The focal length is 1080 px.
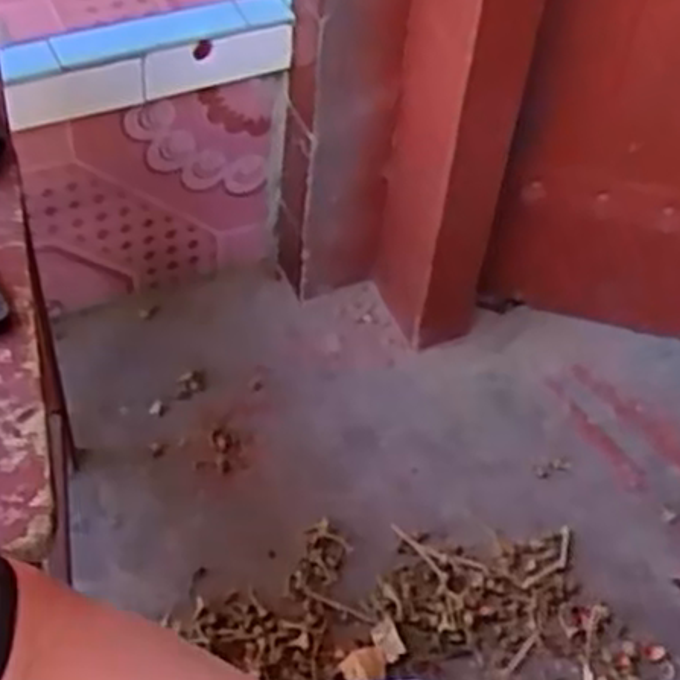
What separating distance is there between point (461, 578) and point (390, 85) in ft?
1.705

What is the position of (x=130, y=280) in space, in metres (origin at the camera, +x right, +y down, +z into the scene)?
(-0.253, -0.071, 1.292)

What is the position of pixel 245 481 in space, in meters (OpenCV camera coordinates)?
(-0.104, 0.155, 1.189)

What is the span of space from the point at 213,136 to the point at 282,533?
443 millimetres

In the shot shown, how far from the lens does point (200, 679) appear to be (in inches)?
15.82

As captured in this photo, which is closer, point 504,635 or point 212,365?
point 504,635

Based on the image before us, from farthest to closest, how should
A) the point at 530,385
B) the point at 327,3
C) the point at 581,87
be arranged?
1. the point at 530,385
2. the point at 581,87
3. the point at 327,3

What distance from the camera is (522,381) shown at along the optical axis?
4.212ft

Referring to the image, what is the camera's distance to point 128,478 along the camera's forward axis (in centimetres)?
117.2

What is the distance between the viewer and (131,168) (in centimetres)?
117.7

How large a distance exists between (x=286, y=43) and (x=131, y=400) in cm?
43.0

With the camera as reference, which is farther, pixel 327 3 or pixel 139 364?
pixel 139 364

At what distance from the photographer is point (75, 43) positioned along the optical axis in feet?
3.444

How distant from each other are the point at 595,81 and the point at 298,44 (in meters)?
0.317

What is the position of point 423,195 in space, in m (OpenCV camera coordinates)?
(0.100, -0.173, 1.291)

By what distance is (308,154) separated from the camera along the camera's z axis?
1.170m

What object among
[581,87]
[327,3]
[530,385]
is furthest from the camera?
[530,385]

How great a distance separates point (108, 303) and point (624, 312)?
62.9 cm

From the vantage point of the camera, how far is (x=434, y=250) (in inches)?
52.01

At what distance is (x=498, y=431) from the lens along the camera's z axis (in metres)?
1.236

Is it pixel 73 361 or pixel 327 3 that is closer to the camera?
pixel 327 3

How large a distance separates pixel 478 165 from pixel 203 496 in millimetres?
481

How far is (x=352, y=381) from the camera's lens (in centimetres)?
127.2
